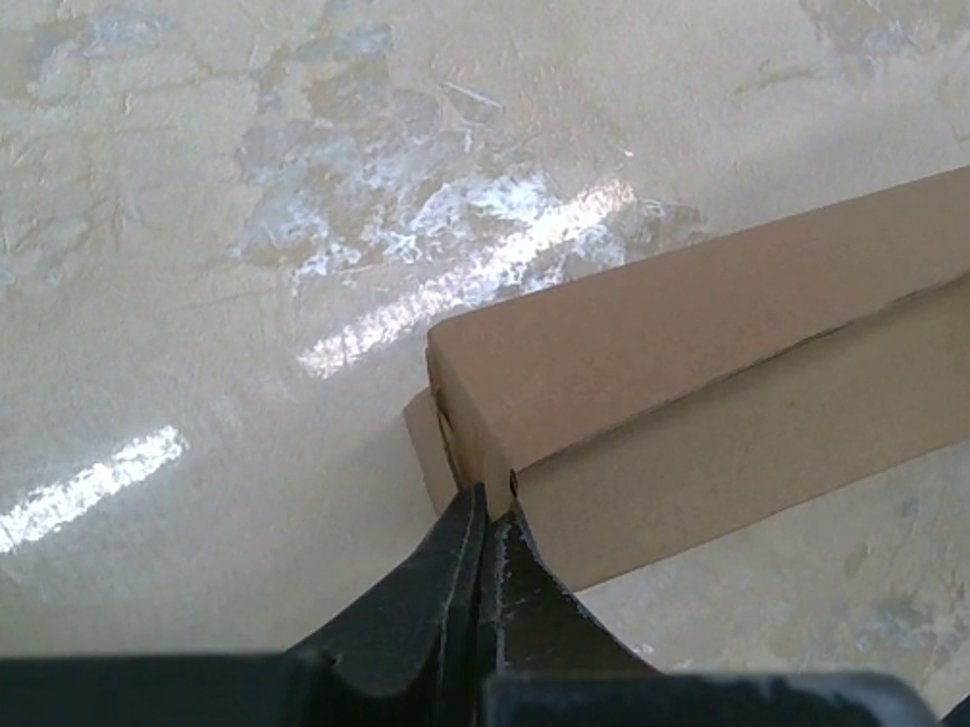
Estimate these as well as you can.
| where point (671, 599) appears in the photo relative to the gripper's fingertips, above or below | below |
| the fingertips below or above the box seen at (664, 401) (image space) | below |
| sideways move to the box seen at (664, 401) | right by 32 mm |
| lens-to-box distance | 134 mm |
